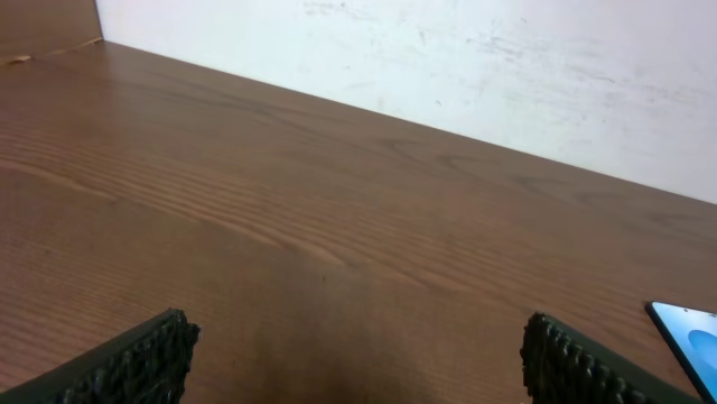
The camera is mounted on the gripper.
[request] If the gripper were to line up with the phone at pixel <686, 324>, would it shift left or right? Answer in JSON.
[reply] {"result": "right"}
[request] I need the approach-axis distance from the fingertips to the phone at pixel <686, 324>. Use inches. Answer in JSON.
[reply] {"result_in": 7.2}
